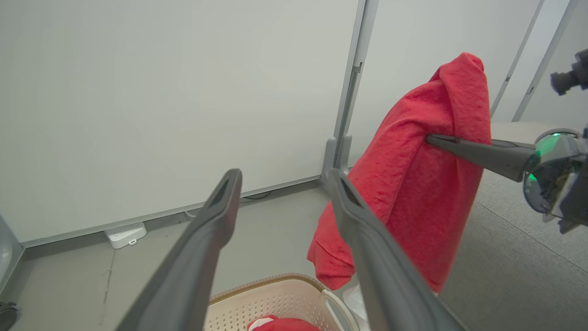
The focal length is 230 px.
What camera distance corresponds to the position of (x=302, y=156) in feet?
2.74

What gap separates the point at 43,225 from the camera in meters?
0.54

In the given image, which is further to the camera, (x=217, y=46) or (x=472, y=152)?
(x=217, y=46)

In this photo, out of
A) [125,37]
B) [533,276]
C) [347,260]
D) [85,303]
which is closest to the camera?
[347,260]

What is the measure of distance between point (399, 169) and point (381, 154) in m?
0.02

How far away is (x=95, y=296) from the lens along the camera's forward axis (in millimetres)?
523

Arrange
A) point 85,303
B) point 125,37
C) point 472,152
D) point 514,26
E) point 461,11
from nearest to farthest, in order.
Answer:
point 472,152
point 125,37
point 85,303
point 461,11
point 514,26

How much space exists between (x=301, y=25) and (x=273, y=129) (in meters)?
0.30

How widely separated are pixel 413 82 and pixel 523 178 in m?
0.88

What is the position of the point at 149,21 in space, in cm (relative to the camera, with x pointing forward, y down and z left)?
(45.2, -29.7, 29.9)

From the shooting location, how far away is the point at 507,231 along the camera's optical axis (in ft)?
1.19

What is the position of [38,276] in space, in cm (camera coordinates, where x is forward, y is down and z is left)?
(54.3, 28.6, 65.2)

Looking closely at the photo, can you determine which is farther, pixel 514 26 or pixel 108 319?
pixel 514 26

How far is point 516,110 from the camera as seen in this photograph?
1.24 metres

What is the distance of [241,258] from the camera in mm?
658

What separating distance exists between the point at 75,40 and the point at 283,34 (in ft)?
1.46

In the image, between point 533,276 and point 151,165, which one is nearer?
point 533,276

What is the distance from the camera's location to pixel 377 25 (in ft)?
2.34

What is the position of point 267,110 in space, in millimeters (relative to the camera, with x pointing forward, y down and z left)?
(678, -164, 79)

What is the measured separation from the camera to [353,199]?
81mm

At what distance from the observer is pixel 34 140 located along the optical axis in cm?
45.2

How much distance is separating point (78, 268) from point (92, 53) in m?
0.54

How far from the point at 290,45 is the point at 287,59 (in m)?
0.04
